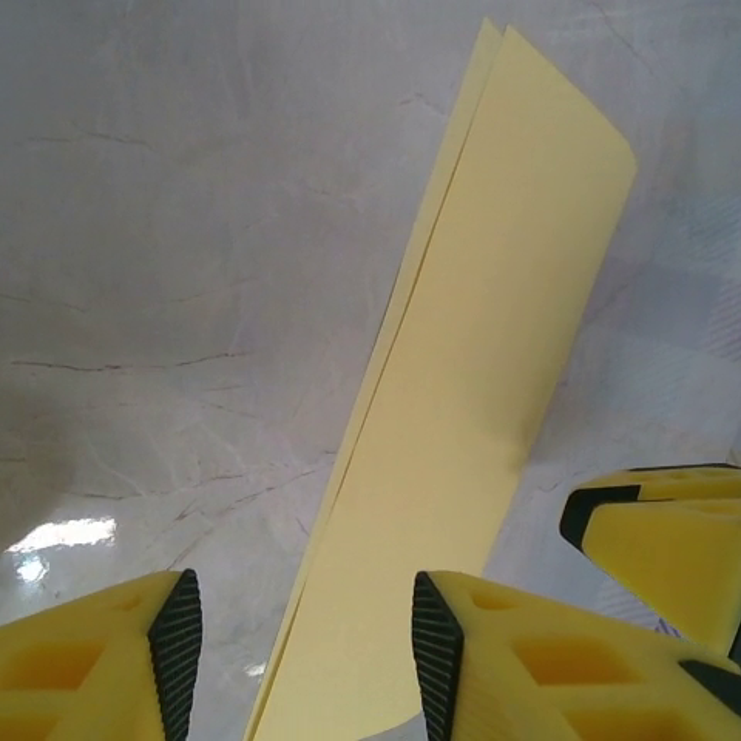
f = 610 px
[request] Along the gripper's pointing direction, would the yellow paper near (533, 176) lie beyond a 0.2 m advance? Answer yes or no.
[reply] no
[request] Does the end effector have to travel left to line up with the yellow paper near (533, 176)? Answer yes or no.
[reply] no
